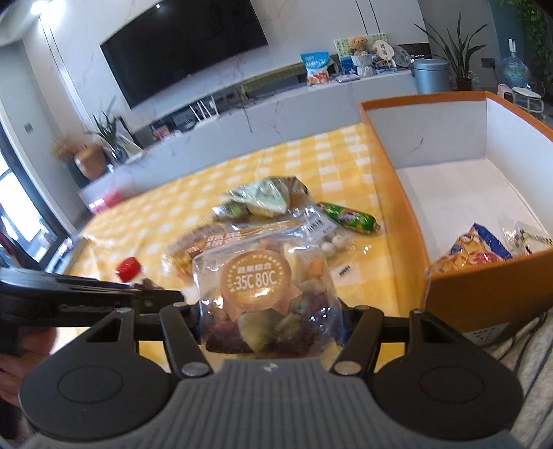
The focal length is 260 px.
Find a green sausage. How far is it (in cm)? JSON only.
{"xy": [349, 219], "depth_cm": 29.3}
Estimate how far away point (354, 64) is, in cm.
149.9
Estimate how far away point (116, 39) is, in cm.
142.0
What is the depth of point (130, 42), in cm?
145.5
